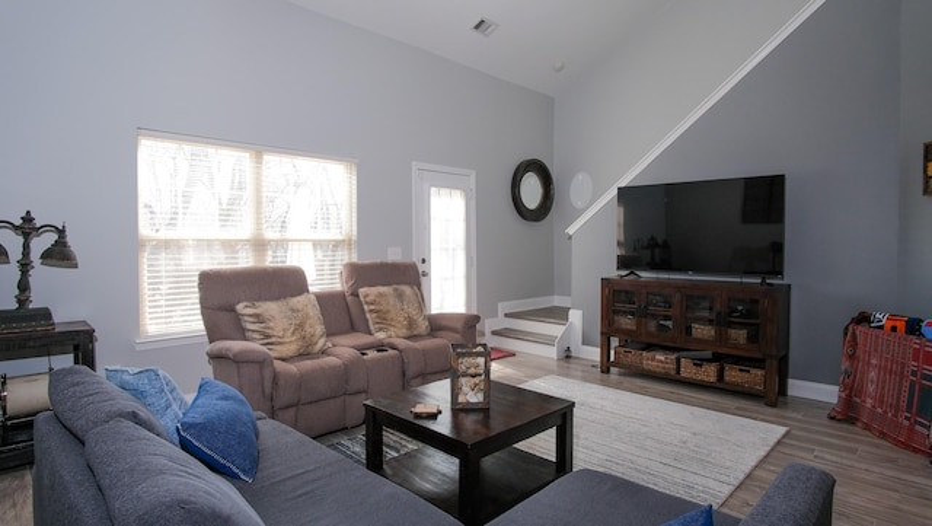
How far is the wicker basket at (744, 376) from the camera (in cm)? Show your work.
Edges: (723, 373), (765, 379)
Actual size ≈ 32.4 cm
Size in the image = √((765 - 723)² + (379 - 373)²) = 42 px
Focal length ≈ 520 px
Depth = focal length × actual size / size in the image = 520 × 32.4 / 42 = 401.1 cm
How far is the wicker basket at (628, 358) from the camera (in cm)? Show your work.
Edges: (613, 356), (642, 356)
Actual size ≈ 25.9 cm
Size in the image = 642 - 613 = 29 px
Depth = focal length × actual size / size in the image = 520 × 25.9 / 29 = 464.4 cm
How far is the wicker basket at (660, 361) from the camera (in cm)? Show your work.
Edges: (642, 360), (678, 363)
Actual size ≈ 30.9 cm
Size in the image = √((678 - 642)² + (363 - 360)²) = 36 px
Depth = focal length × actual size / size in the image = 520 × 30.9 / 36 = 446.3 cm
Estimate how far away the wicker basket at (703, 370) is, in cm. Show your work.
Edges: (679, 369), (721, 372)
Actual size ≈ 33.2 cm
Size in the image = √((721 - 679)² + (372 - 369)²) = 42 px
Depth = focal length × actual size / size in the image = 520 × 33.2 / 42 = 411.0 cm
